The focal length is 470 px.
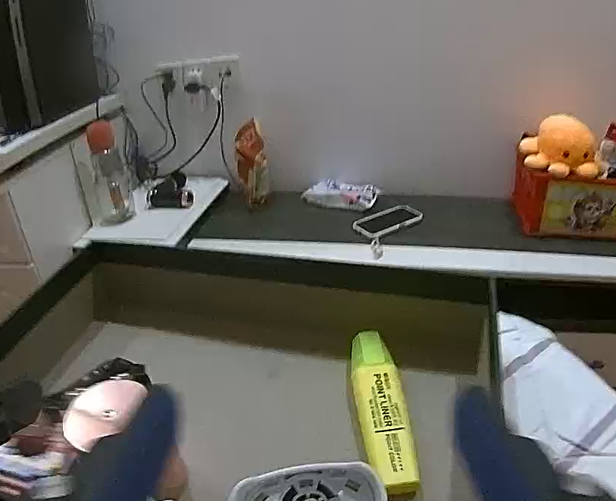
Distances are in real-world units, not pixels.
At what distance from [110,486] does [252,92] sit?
121.4 centimetres

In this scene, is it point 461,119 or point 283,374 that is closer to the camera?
point 283,374

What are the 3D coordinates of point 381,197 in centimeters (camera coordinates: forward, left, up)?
(122.4, -19.4, 14.1)

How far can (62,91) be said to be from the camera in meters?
1.038

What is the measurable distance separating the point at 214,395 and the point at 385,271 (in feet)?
0.398

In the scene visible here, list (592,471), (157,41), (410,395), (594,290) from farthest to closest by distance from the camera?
(157,41) → (594,290) → (410,395) → (592,471)

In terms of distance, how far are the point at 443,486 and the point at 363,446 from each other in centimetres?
4.7

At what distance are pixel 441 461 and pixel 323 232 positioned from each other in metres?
0.883

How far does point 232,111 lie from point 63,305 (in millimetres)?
1023

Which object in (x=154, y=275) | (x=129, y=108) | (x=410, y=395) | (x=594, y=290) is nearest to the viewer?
(x=410, y=395)

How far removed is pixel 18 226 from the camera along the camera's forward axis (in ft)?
2.891

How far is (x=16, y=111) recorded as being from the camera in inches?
37.68

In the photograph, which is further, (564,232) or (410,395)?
(564,232)

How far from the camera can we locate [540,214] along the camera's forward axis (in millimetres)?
976

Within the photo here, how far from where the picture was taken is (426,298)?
258 millimetres

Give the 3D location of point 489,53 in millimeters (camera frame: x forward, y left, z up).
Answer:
(1020, -445, 491)

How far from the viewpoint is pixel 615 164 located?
96.8cm

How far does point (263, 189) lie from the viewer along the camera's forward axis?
1236 mm

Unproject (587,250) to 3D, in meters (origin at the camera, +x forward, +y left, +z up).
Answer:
(0.934, -0.639, 0.007)

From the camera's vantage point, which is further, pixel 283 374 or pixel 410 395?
pixel 283 374

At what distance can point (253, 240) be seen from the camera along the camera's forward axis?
3.513 feet

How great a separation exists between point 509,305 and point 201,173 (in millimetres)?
905

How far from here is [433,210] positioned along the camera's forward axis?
1.143 metres
